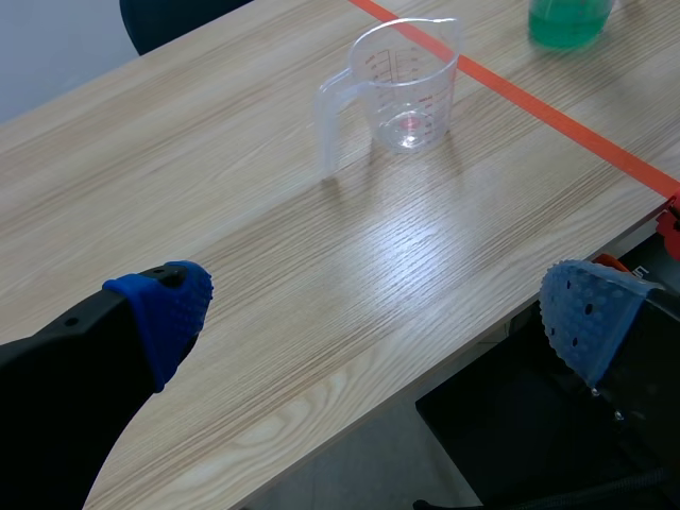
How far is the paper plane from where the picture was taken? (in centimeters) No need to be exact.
I can't spot any paper plane.

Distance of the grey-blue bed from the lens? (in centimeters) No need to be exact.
There isn't a grey-blue bed in this view.

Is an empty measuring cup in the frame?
Yes

